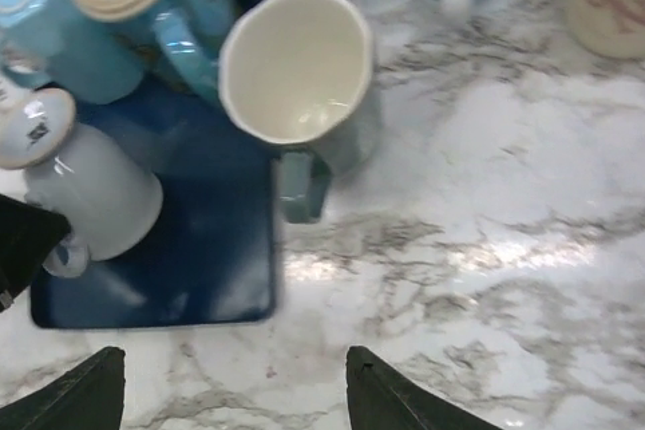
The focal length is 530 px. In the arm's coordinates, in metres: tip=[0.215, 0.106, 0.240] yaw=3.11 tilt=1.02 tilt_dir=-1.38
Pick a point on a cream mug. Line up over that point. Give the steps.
Cream mug: at (621, 6)
Spot straight below the gripper: (356, 351)
Gap right in the image: about 0.155 m
Gap up in the image: about 0.181 m
Image right, in the arm's axes = (cos(yaw), sin(yaw)) = (cos(3.11), sin(3.11)) = (-1.000, 0.032)
Image up, in the arm's axes = (-sin(yaw), cos(yaw)) = (-0.032, -1.000)
Move = gap right * image right + gap up * image up = 0.155 * (-1.000, 0.032) + 0.181 * (-0.032, -1.000) = (-0.161, -0.176) m
New position = tip + move = (0.215, 0.106) + (-0.161, -0.176) = (0.054, -0.070) m
Length of the move = sqrt((-0.161)^2 + (-0.176)^2) = 0.239 m
Lined up before moving (within 0.02 m)? 0.239 >= 0.02, so no
